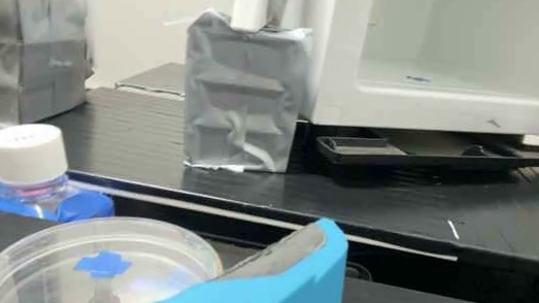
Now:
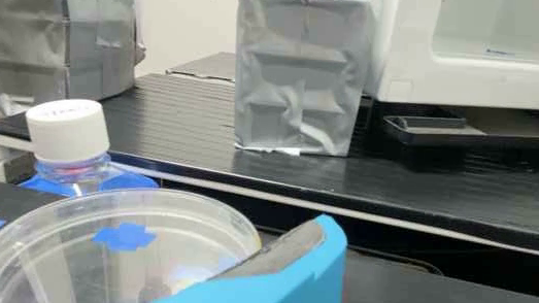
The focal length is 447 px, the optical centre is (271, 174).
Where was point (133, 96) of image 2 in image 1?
[84, 112]
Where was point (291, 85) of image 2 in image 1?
[235, 109]
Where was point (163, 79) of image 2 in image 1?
[113, 94]
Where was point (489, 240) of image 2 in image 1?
[398, 246]
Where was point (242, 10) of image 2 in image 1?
[191, 43]
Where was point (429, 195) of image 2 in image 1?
[353, 208]
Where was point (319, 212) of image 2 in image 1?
[260, 224]
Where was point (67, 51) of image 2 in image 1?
[21, 72]
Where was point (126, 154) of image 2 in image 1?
[82, 173]
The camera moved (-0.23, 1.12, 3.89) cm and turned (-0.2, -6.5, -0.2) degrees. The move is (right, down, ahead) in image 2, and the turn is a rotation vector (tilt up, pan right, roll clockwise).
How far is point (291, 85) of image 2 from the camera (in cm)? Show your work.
Match in image 1: (235, 109)
Lens distortion: small
With the camera's turn undone = (235, 109) rotated by (0.2, 6.5, 0.2) degrees = (286, 108)
Shift in y = 108 − 85 = 23 px
Pixels from centre = 108 − 174 = -66 px
Depth = (focal length × move down − pixels from centre × move ahead) / shift = (447 × 1.12 − (-66) × 3.89) / 23 = (500.64 − (-256.74)) / 23 = 757.38 / 23 = 32.9 cm
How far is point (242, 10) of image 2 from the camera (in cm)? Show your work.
Match in image 1: (191, 43)
Lens distortion: small
With the camera's turn undone = (191, 43) rotated by (0.2, 6.5, 0.2) degrees = (243, 43)
Shift in y = 43 − 10 = 33 px
Pixels from centre = 43 − 174 = -131 px
Depth = (focal length × move down − pixels from centre × move ahead) / shift = (447 × 1.12 − (-131) × 3.89) / 33 = (500.64 − (-509.59)) / 33 = 1010.23 / 33 = 30.6 cm
